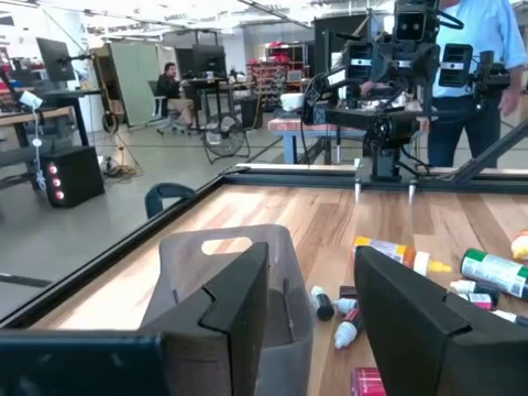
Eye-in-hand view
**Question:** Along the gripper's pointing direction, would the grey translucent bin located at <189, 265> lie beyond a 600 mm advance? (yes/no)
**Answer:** no

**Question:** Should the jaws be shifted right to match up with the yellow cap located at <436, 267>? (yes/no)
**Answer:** yes

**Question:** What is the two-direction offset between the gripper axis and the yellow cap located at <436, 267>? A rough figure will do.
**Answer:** right by 17 cm, down by 17 cm

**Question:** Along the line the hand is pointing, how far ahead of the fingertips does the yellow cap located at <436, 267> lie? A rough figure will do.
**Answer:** 29 cm

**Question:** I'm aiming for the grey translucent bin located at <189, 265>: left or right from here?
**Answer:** left

